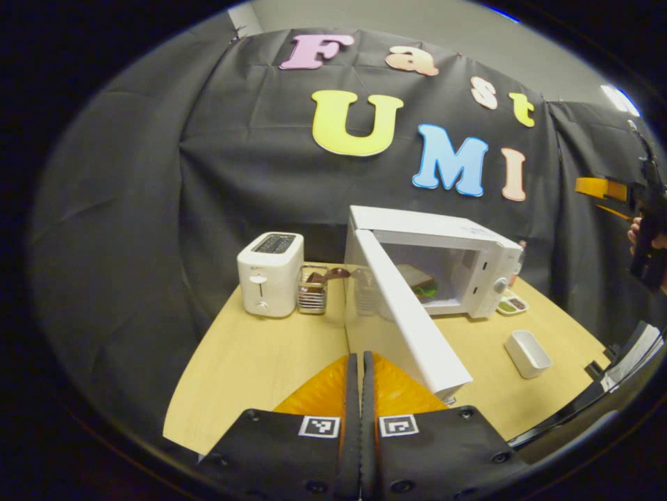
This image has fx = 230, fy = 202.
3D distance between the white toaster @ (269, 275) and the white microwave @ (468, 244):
0.472 m.
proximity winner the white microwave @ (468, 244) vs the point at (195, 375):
The point at (195, 375).
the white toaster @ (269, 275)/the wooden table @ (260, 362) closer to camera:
The wooden table.
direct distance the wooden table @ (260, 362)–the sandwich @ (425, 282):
0.484 m.
